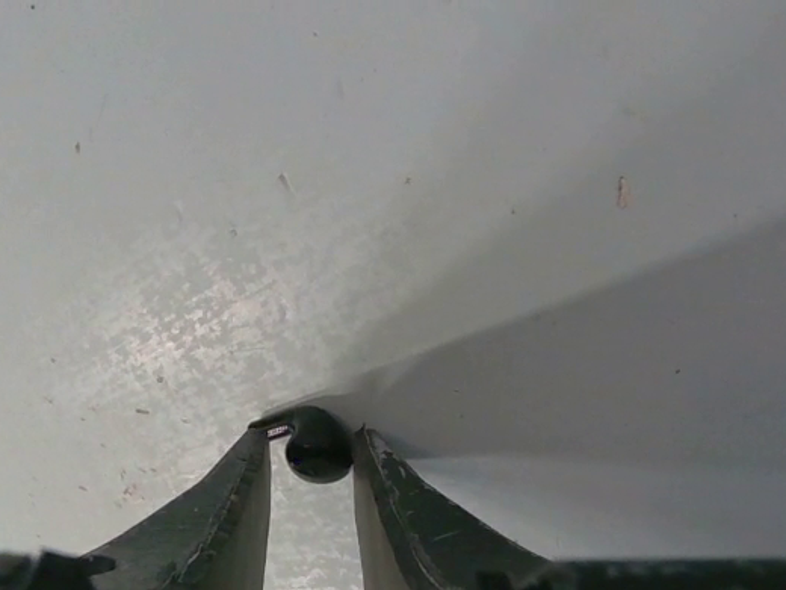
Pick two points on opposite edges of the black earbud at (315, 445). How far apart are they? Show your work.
Real span ≈ 2.2 cm
Edge pixels: (284, 413), (345, 476)
Span in pixels = √((345 − 284)² + (476 − 413)²) = 88 px
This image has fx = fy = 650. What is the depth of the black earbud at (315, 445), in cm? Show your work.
Depth = focal length × real span ÷ span in pixels = 650 × 2.2 ÷ 88 = 16.3 cm
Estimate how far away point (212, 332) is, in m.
0.17
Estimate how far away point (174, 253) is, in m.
0.16
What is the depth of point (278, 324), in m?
0.15
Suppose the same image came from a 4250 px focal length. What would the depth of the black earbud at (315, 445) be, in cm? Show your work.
Depth = focal length × real span ÷ span in pixels = 4250 × 2.2 ÷ 88 = 106.2 cm
